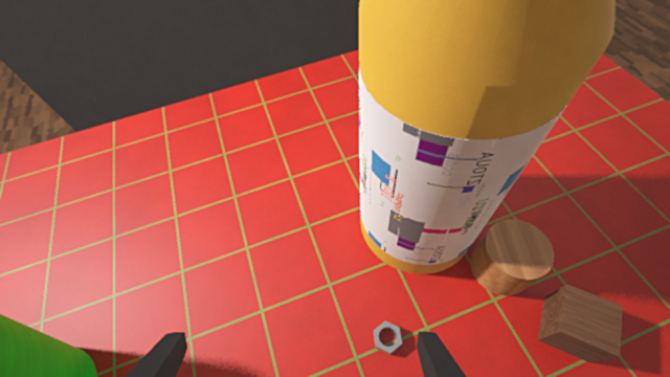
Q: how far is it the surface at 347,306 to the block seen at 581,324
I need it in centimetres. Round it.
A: 11 centimeters
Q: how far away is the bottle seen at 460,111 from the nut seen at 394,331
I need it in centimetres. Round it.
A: 12 centimeters
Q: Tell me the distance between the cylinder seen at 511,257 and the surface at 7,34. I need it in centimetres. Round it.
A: 64 centimeters
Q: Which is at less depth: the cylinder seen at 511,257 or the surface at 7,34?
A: the cylinder seen at 511,257
